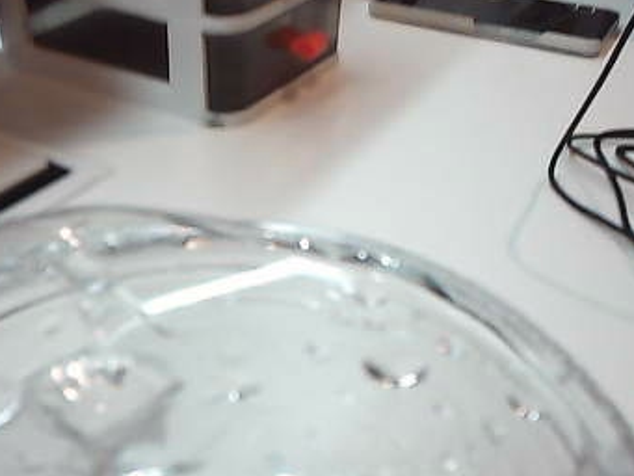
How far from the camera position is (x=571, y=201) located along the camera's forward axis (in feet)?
1.275

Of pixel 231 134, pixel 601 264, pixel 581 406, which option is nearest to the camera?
pixel 581 406

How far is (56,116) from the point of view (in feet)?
1.458

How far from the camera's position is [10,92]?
467mm

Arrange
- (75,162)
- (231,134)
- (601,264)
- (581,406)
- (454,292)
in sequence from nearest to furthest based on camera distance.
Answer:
(581,406), (454,292), (601,264), (75,162), (231,134)

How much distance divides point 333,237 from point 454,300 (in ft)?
0.203

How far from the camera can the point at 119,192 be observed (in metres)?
0.381

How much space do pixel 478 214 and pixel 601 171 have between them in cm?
8.0

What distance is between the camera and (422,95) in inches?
19.20

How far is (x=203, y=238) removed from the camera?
0.347 meters

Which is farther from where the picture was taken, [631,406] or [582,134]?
[582,134]

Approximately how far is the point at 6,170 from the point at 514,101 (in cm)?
27.8

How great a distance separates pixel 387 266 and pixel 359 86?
0.626ft

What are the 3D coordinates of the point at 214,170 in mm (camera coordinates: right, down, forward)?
(-49, -32, 402)

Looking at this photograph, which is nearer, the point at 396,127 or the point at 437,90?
the point at 396,127

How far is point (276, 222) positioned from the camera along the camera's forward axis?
36.2 cm

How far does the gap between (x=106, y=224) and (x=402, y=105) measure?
0.196 metres

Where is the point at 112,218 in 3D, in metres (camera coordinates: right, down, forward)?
(-0.087, -0.008, 0.358)

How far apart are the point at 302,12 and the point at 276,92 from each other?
1.78 inches

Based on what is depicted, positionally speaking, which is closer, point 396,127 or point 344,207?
point 344,207

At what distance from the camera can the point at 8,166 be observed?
1.303ft

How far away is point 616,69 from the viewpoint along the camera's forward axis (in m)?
0.535

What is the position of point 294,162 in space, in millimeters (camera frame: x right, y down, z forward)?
(-11, -37, 413)
